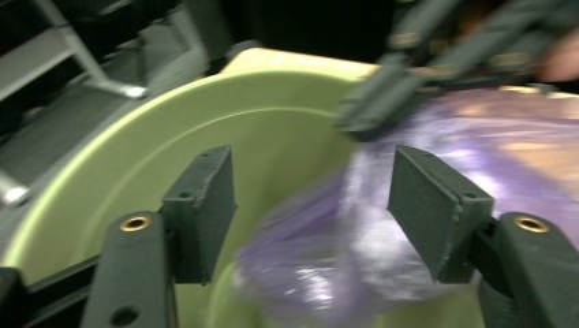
Prompt: Using depth, how far is pixel (232, 21) from pixel (130, 170)? Measure in centimetres.
Response: 134.4 cm

Prompt: Tell me the distance from the viewpoint to pixel (130, 170). Measure in centimetres.
Response: 19.7 cm

Prompt: What's the z-distance of pixel (321, 45) from the camera? Measure in centimetres.
Response: 116.3 cm

Prompt: Please report the distance between the lens and pixel (436, 157). Measure in centimetres.
Response: 9.3 cm

